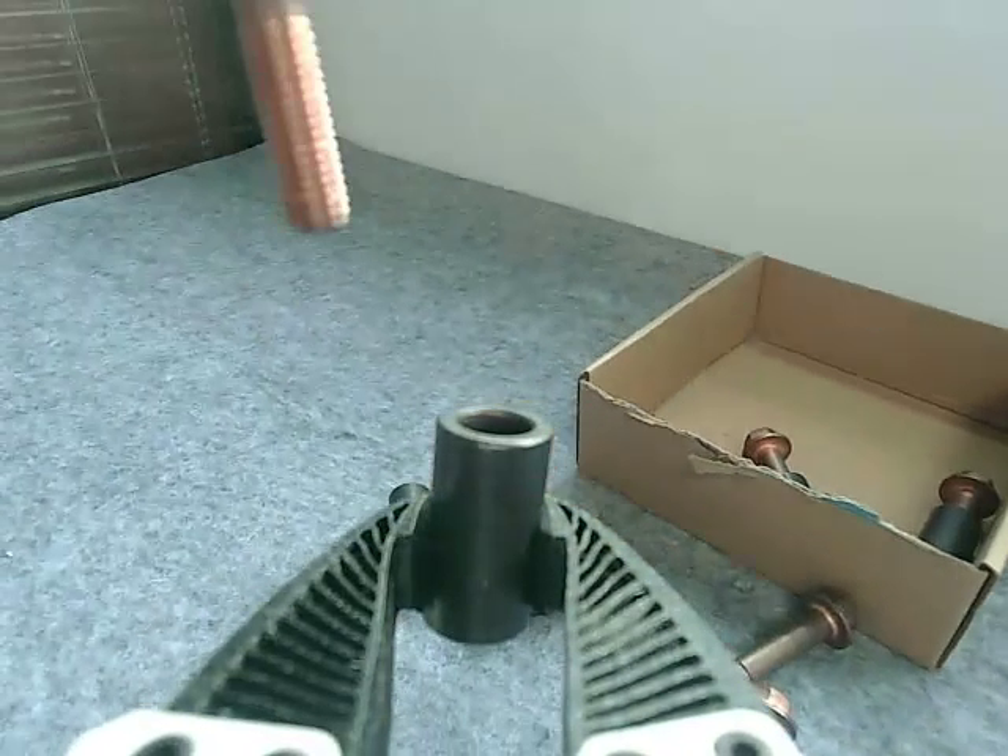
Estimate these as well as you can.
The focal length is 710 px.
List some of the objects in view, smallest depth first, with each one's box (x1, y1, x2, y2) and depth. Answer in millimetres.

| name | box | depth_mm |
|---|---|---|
| copper threaded bolt | [233, 0, 350, 230] | 83 |
| copper threaded bolt | [737, 591, 855, 682] | 235 |
| copper threaded bolt | [920, 471, 1002, 561] | 271 |
| metal bolt | [939, 471, 1002, 520] | 273 |
| metal bolt | [742, 427, 808, 487] | 298 |
| cardboard box | [578, 257, 1008, 668] | 350 |

